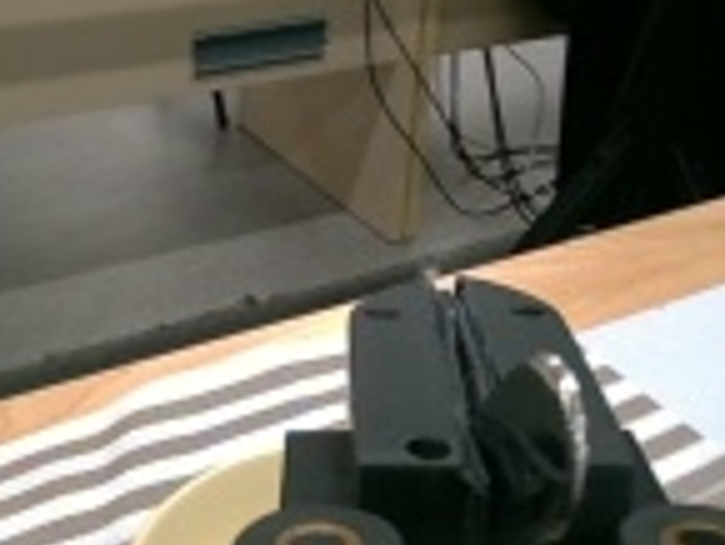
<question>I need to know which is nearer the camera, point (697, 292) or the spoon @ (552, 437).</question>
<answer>spoon @ (552, 437)</answer>
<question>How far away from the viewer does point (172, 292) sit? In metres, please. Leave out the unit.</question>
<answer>1.65</answer>
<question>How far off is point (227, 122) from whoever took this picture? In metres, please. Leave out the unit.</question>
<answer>2.22</answer>
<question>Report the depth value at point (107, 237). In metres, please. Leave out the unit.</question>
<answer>1.79</answer>
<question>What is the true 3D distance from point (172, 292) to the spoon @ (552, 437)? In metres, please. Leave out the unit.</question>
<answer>1.60</answer>
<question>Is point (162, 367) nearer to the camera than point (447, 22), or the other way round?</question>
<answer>point (162, 367)</answer>
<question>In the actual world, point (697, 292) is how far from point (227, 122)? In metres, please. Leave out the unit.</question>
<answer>1.74</answer>
